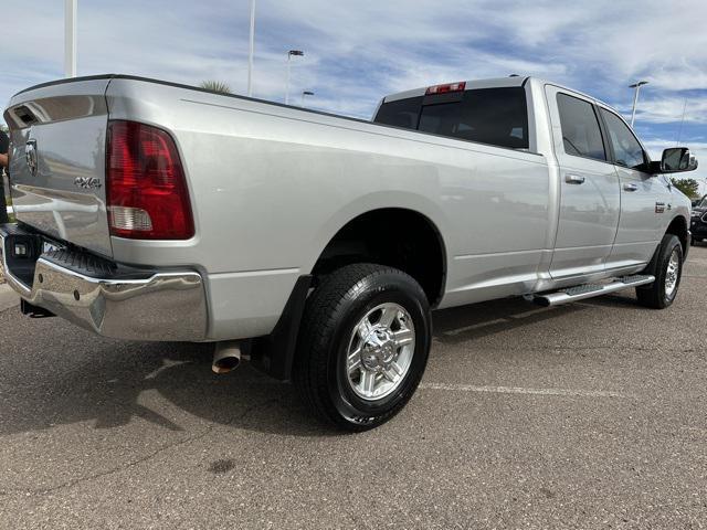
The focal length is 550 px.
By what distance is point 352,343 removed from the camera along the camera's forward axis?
2682mm

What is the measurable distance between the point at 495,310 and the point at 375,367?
2840 millimetres

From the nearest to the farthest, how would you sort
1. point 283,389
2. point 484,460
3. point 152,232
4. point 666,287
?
point 152,232 → point 484,460 → point 283,389 → point 666,287

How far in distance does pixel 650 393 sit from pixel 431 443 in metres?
1.66

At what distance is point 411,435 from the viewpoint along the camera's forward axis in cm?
274

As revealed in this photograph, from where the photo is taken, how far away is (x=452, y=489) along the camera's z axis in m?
2.28

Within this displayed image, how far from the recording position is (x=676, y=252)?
592 cm

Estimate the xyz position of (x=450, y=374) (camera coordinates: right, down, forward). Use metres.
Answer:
(0.63, 0.72, 3.59)

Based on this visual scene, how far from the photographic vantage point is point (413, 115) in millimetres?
4602

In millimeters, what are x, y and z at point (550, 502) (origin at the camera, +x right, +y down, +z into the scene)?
(799, 964, 2217)

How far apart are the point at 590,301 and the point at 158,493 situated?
17.2 ft

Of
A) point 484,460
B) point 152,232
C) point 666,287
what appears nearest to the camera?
point 152,232

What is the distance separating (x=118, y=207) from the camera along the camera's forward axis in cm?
200

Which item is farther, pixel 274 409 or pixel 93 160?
pixel 274 409

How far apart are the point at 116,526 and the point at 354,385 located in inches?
46.4

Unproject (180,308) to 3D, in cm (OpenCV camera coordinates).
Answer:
(-65, 16, 206)

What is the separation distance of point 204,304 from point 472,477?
4.47ft

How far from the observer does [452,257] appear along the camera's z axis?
10.1 feet

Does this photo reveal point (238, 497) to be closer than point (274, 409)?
Yes

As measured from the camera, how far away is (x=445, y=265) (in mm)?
3072

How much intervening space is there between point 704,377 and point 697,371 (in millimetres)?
115

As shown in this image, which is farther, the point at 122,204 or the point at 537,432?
the point at 537,432

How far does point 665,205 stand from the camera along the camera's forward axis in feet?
17.7
